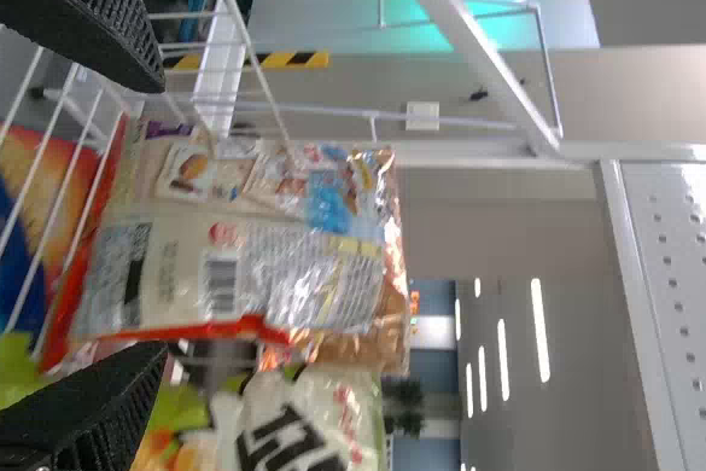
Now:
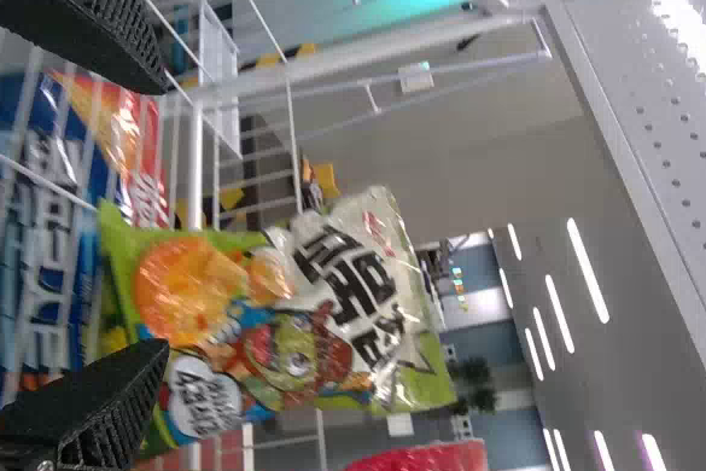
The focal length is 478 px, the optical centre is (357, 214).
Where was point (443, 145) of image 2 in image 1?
[433, 192]
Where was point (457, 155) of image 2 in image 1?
[445, 204]
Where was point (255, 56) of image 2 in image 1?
[266, 50]
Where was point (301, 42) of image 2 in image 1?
[315, 50]
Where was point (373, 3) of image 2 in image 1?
[399, 30]
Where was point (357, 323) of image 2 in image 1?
out of view
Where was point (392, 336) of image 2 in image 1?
out of view
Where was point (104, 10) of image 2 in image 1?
on the gripper
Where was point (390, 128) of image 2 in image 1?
hidden
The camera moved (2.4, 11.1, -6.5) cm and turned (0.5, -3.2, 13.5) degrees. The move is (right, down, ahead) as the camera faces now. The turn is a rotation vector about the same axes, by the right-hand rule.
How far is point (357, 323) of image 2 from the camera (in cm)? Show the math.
Same point in image 1: out of view, so can't triangulate
Estimated depth ≈ 29.8 cm
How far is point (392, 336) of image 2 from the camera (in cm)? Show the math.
Same point in image 1: out of view, so can't triangulate
Estimated depth ≈ 30.2 cm
